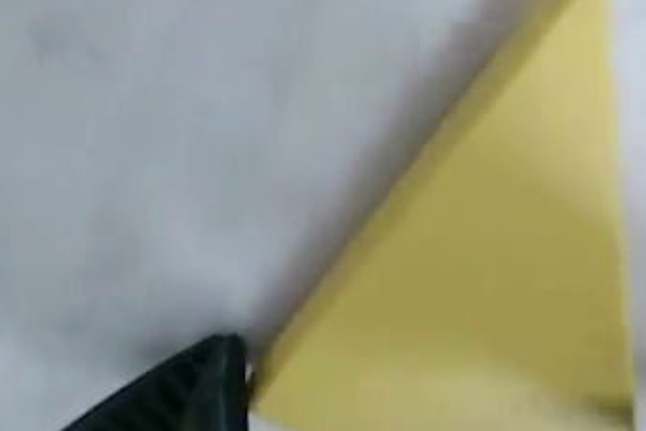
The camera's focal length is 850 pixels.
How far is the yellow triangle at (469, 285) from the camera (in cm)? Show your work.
True span: about 3.9 cm
Opposite edges: (313, 295), (624, 277)
Span in pixels = sqrt((624 - 313)^2 + (295 - 277)^2) = 312 px
Depth = focal length * true span / span in pixels = 850 * 3.9 / 312 = 10.6 cm
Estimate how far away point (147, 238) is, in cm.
11.2
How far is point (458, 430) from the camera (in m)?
0.118
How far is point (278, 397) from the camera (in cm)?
11.6
